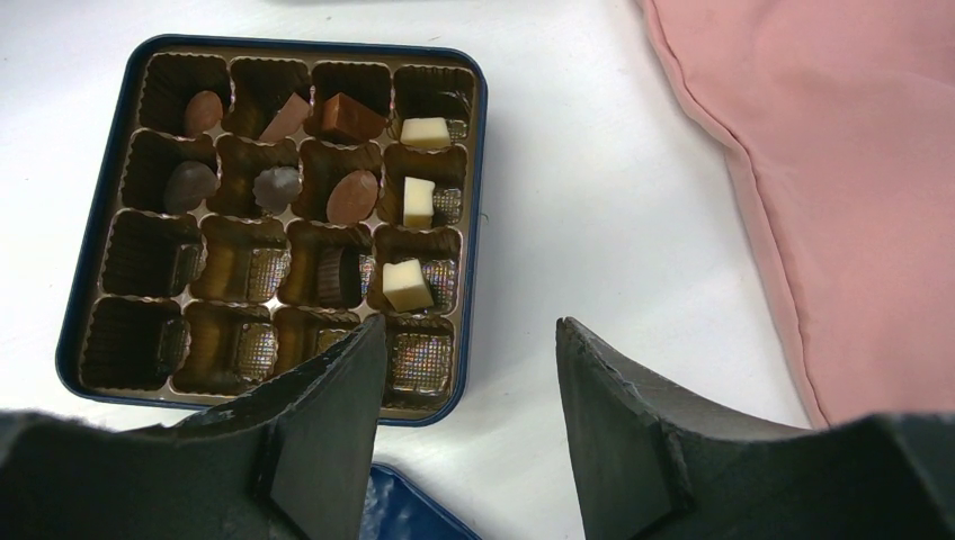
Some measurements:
Suppose the pink cloth at <813, 79> gets flicked horizontally so it crosses the whole picture before leaving. Does it go right or left?

left

Suppose the lens faces north horizontally: is the pink cloth at <813, 79> more to the west or east of the image centre?

east

